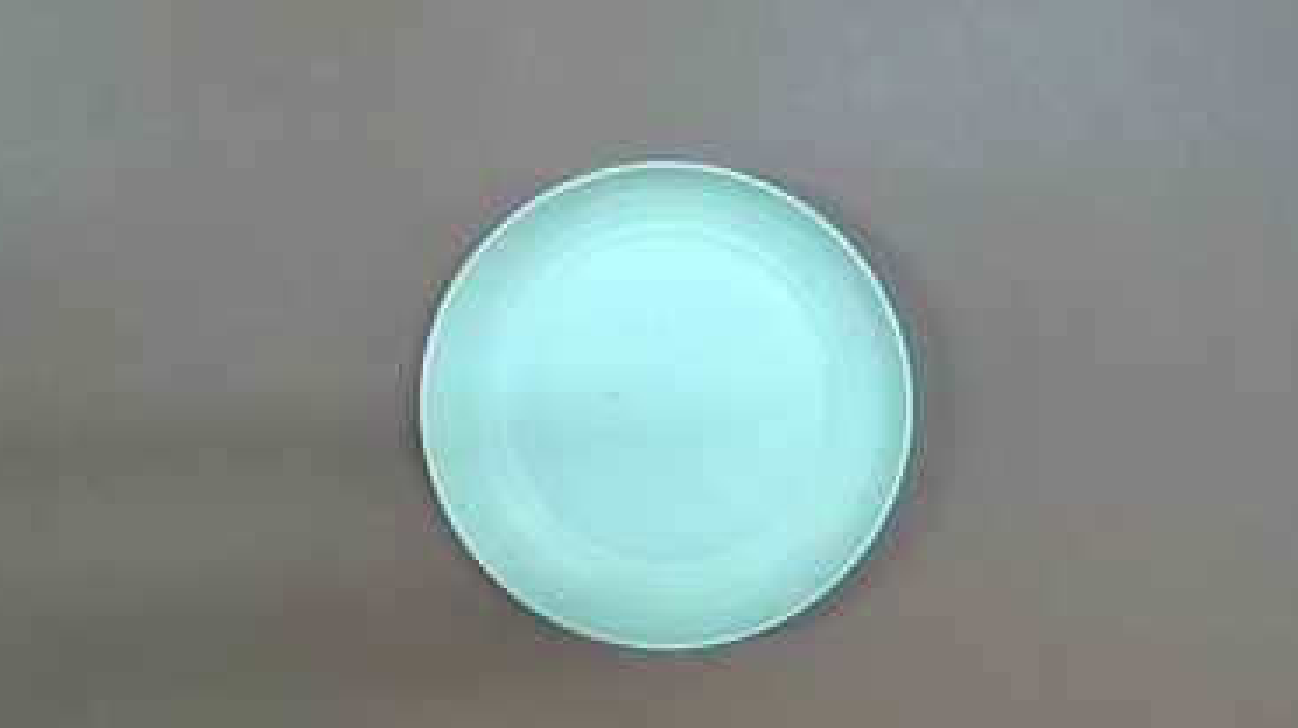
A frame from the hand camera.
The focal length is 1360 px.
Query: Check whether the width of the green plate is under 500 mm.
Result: Yes.
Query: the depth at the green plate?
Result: Around 635 mm.
